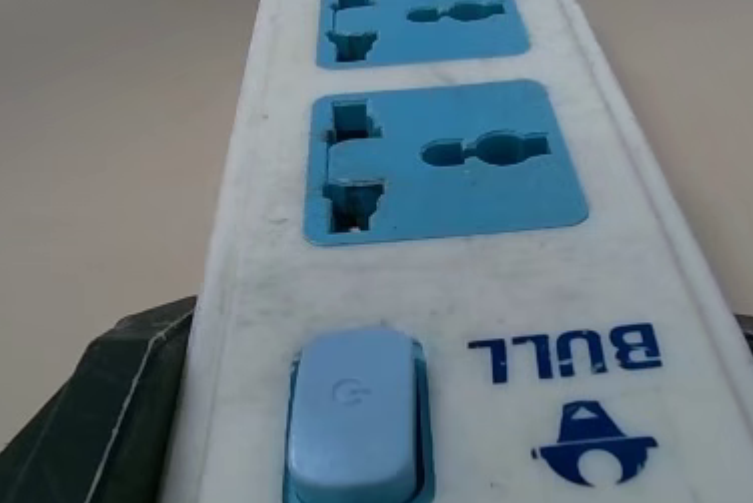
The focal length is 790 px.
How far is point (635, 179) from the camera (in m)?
0.094
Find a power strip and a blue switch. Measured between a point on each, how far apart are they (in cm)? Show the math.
Power strip: at (461, 299), depth: about 8.0 cm
Blue switch: at (353, 405), depth: about 6.7 cm
Difference across the image: about 1.3 cm
Depth difference = 8.0 - 6.7 = 1.3 cm
Total distance = sqrt(difference across the image^2 + depth difference^2) = sqrt(1.3^2 + 1.3^2) = 1.8 cm
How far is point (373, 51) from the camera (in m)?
0.120
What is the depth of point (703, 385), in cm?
7.0
